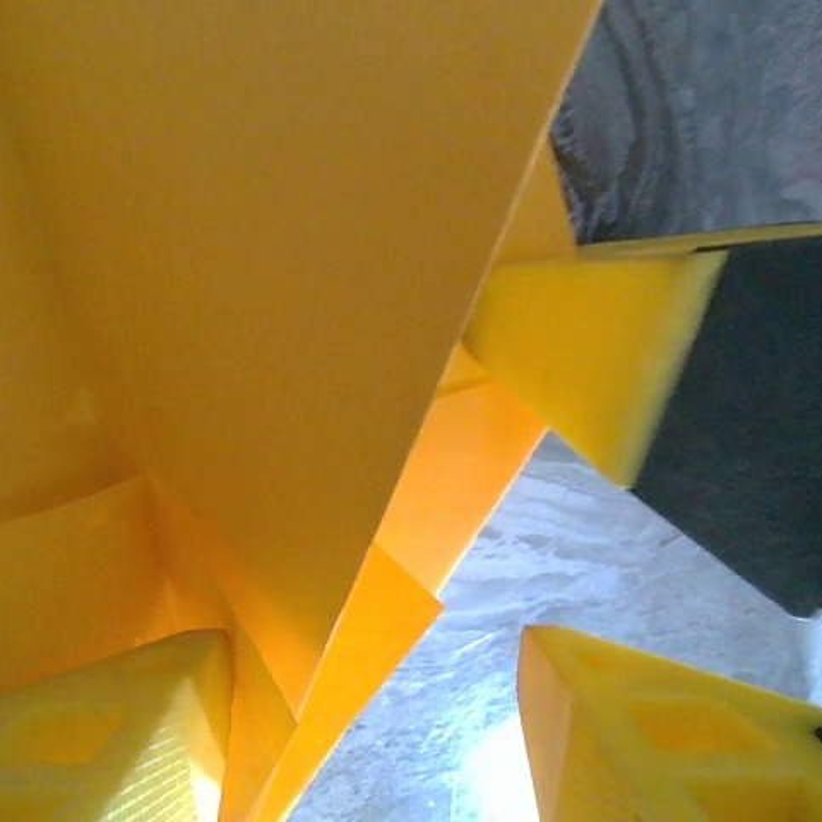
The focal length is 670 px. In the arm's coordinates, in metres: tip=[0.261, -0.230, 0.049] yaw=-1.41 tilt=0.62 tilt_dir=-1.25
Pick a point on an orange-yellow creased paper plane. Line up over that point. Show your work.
Orange-yellow creased paper plane: pixel (151, 257)
Going straight down, the gripper lands at: (257, 550)
Error right in the image: about -0.019 m
Error up in the image: about 0.056 m
Image right, in the arm's axes = (cos(yaw), sin(yaw)) = (cos(-1.41), sin(-1.41)) = (0.160, -0.987)
Image up, in the arm's axes = (-sin(yaw), cos(yaw)) = (0.987, 0.160)
Move = error right * image right + error up * image up = -0.019 * (0.160, -0.987) + 0.056 * (0.987, 0.160) = (0.052, 0.028) m
Target = tip + move = (0.261, -0.230) + (0.052, 0.028) = (0.313, -0.202) m
Distance to move = sqrt(0.052^2 + 0.028^2) = 0.059 m
Lined up before moving (within 0.02 m)? 0.059 >= 0.02, so no
